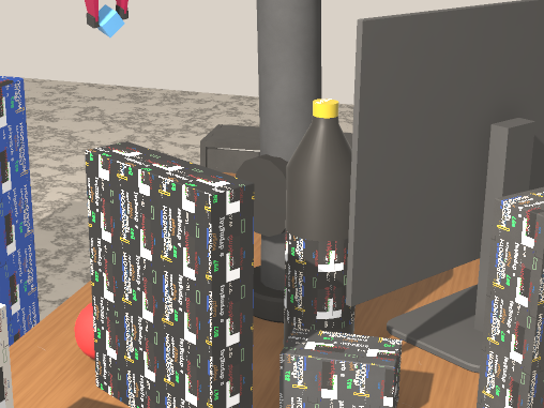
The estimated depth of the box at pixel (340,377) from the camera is 41.6 inches.
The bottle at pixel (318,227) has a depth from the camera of 45.5 inches.
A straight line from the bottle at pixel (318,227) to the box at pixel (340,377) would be 7.3 inches long.
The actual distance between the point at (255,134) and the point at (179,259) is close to 56.1 inches.
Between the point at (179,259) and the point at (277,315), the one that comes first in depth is the point at (179,259).
